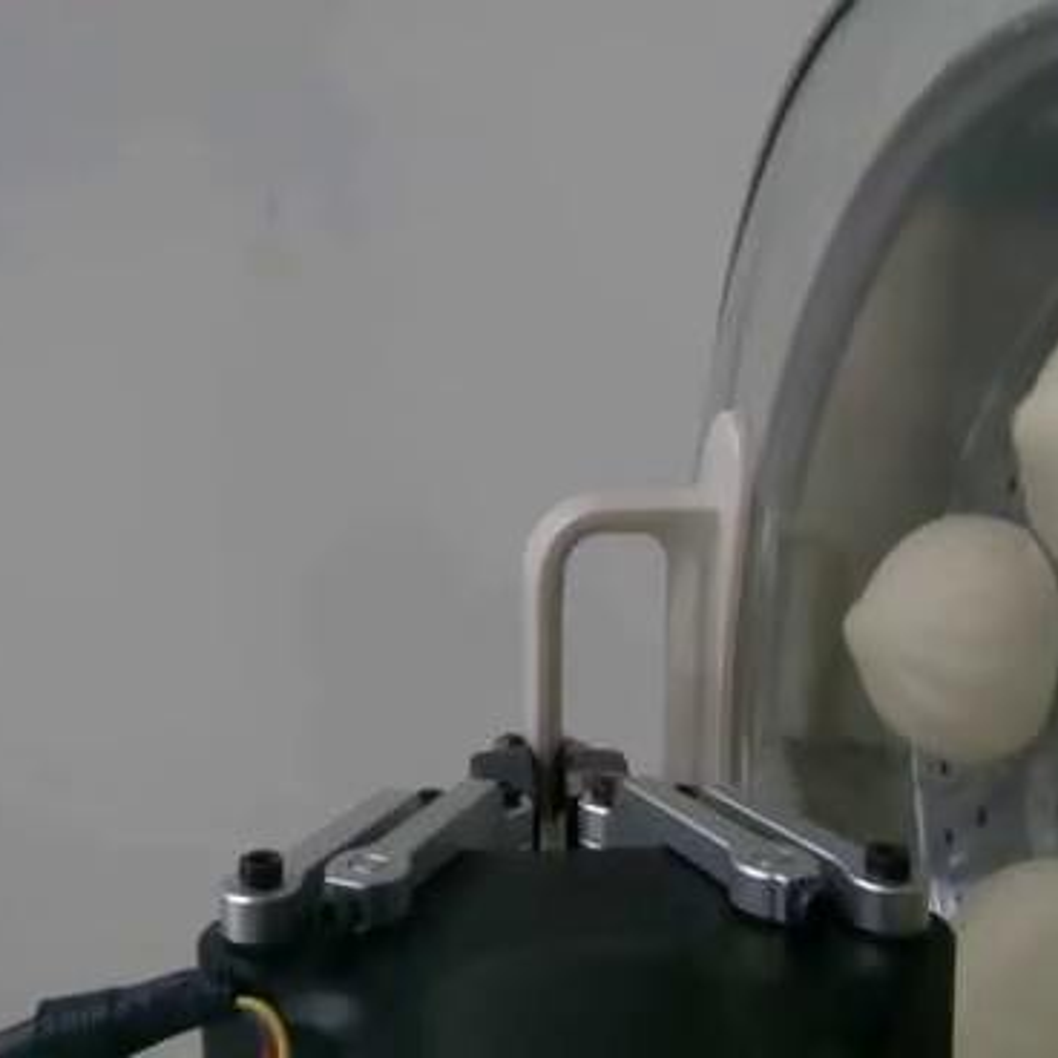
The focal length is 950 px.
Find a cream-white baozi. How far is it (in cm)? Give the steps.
Pixel: (955, 616)
Edges: (911, 535), (1018, 749)
Span in pixels = √((1018 - 911)² + (749 - 535)²) = 239 px
Physical span ≈ 7.0 cm
Depth = focal length · physical span / span in pixels = 950 · 7.0 / 239 = 27.8 cm
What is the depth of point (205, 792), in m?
0.588
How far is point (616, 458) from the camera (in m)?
0.547
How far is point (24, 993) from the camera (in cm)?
61.4
